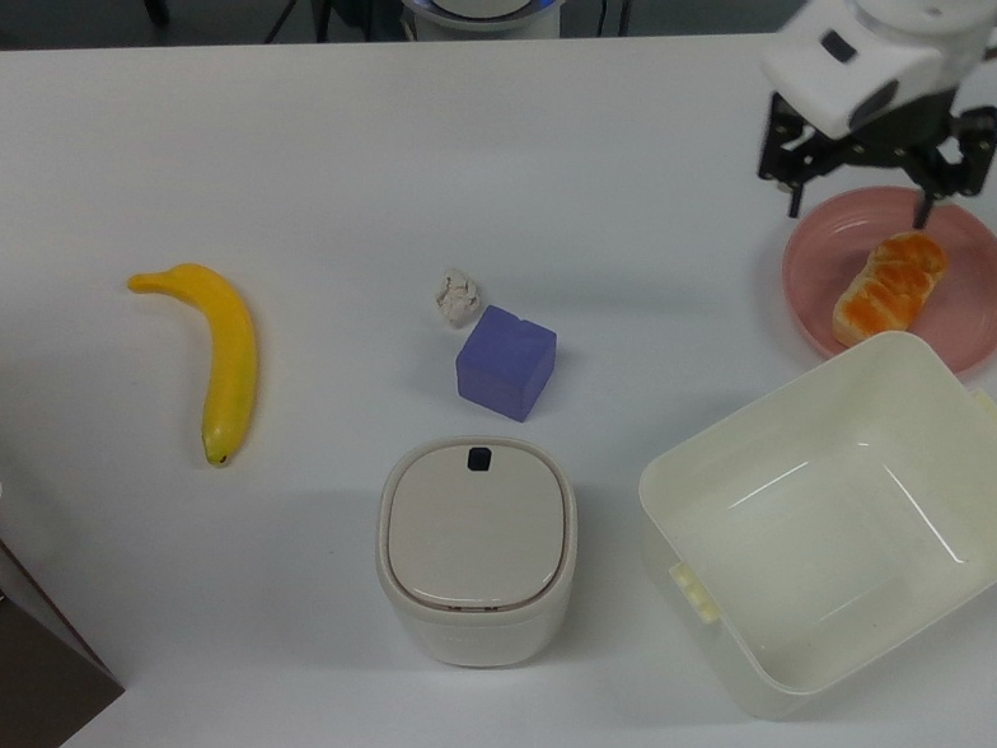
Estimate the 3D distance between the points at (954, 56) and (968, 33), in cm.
1.6
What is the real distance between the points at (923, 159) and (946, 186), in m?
0.026
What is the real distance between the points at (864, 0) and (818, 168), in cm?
15.5
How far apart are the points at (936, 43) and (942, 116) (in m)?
0.087
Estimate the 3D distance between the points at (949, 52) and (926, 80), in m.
0.019
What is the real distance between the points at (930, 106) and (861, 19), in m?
0.077
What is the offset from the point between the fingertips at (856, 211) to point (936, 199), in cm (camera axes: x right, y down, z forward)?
4.2, 0.1, -4.5
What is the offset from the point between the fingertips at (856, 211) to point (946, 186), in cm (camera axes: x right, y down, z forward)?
4.7, -0.6, -5.2
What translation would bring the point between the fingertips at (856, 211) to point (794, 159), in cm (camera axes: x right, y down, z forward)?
-5.2, -2.7, -4.0
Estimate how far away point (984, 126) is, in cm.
70.5
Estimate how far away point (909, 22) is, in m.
0.590
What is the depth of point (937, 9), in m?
0.578
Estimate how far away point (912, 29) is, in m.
0.590
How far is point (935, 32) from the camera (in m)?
0.590
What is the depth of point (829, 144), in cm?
72.9
